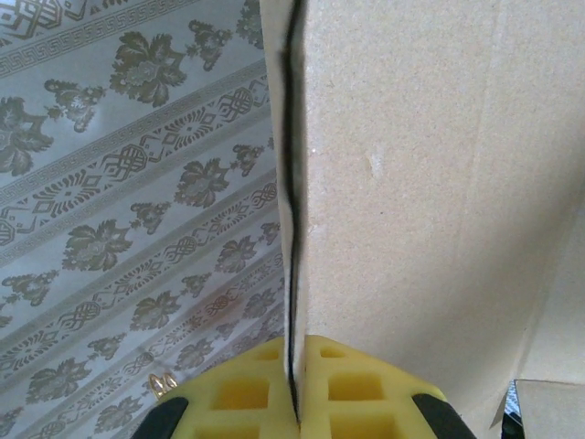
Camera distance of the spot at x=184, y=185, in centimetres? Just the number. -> 42
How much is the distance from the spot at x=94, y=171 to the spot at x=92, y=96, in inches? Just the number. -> 3
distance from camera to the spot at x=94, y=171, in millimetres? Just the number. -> 344
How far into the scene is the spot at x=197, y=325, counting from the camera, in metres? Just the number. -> 0.56
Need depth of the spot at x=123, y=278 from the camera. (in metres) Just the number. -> 0.43
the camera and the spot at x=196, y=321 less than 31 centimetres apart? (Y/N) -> N
